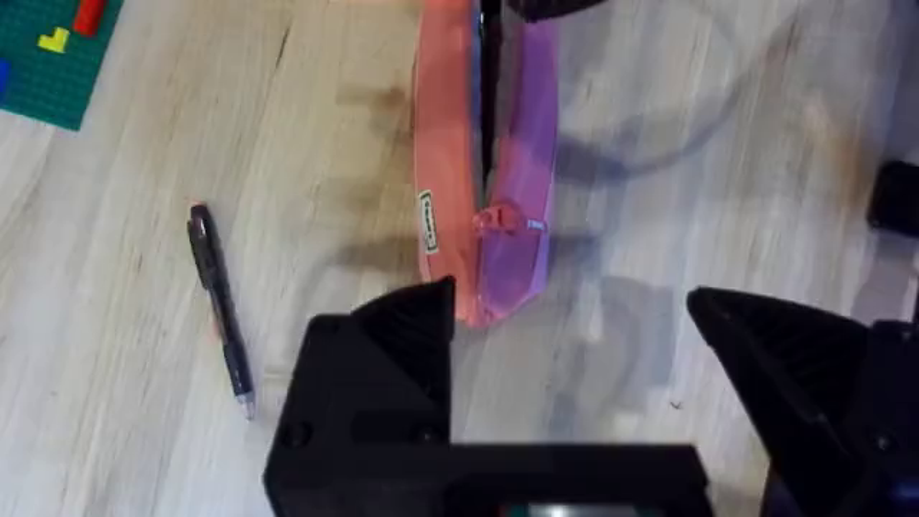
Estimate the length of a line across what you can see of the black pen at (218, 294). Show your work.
True size ≈ 14.5 cm
Edges: (194, 204), (252, 417)
Size in pixels = √((252 - 194)² + (417 - 204)²) = 221 px
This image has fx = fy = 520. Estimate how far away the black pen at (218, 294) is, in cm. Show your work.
Depth = focal length · true size / size in pixels = 520 · 14.5 / 221 = 34.1 cm
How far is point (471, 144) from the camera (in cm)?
26.0
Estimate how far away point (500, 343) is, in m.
0.343
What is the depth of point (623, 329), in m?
0.342
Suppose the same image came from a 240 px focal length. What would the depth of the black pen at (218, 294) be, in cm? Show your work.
Depth = focal length · true size / size in pixels = 240 · 14.5 / 221 = 15.7 cm
